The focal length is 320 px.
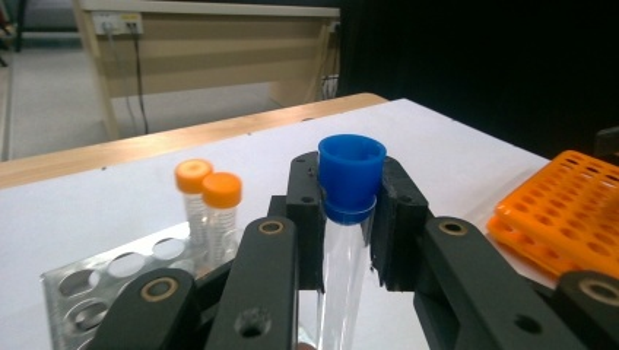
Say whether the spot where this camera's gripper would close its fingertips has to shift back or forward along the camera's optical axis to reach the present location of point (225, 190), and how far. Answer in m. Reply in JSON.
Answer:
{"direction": "forward", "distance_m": 0.054}

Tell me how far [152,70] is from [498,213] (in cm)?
152.2

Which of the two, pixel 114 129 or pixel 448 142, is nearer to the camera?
pixel 448 142

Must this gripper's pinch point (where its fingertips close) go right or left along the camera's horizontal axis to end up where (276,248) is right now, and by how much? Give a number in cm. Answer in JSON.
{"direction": "left", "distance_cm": 1.7}

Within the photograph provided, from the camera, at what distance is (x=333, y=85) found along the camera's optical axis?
6.242 ft

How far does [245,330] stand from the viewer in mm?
49

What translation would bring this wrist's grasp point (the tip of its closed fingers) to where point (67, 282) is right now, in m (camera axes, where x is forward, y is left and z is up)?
(0.059, 0.141, -0.056)

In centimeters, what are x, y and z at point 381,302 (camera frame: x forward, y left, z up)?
(26.6, -6.1, -10.8)

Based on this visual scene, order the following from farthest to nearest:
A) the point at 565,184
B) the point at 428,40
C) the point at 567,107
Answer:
the point at 428,40 → the point at 567,107 → the point at 565,184

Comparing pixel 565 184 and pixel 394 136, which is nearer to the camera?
pixel 565 184

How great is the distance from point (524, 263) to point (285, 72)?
1721 millimetres

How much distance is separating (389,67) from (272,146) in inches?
48.55

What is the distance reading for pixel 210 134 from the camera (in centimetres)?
52.0

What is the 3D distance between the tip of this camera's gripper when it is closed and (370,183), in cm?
2.6

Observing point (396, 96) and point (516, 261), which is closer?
point (516, 261)

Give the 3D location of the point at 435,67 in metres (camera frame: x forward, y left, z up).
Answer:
(1.298, -0.520, 0.442)

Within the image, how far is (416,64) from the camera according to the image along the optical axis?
1378 mm

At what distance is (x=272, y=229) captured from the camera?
0.245 feet

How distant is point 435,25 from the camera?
1.259 m

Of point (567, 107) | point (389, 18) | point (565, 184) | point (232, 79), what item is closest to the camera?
point (565, 184)

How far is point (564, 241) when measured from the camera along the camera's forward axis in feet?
0.928

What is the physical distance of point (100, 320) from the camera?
15.5 cm

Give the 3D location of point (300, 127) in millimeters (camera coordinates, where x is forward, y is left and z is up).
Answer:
(534, 16, 80)

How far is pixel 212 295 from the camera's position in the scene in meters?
0.071

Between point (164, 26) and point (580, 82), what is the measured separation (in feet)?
5.024

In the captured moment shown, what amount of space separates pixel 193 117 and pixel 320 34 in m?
0.937

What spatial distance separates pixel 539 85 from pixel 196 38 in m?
1.386
